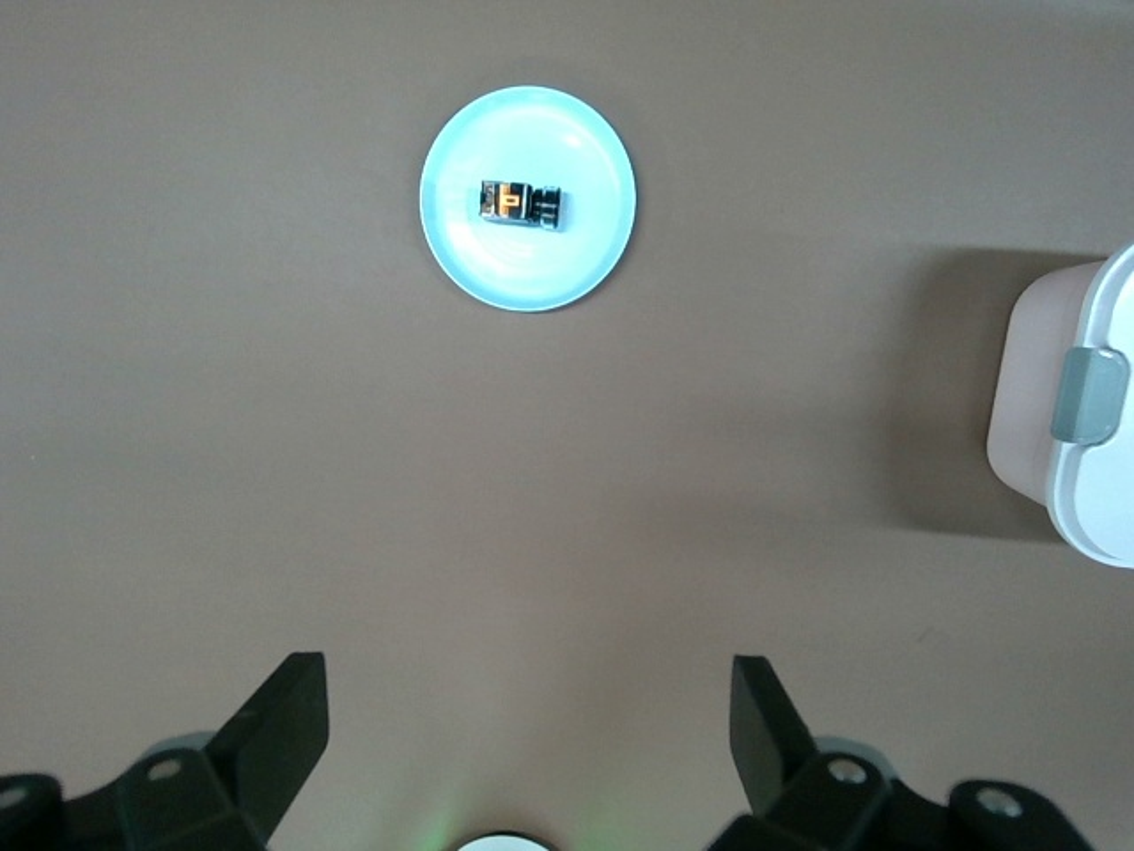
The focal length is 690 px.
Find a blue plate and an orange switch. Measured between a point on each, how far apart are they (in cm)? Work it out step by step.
Blue plate: at (532, 272), depth ≈ 60.7 cm
Orange switch: at (520, 204), depth ≈ 57.3 cm
Offset across the image ≈ 4.9 cm
Depth offset = 60.7 - 57.3 = 3.4 cm
Straight-line distance = √(offset across the image² + depth offset²) = √(4.9² + 3.4²) = 6.0 cm
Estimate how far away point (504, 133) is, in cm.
58.7
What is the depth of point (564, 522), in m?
0.65
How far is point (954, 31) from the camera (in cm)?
56.5
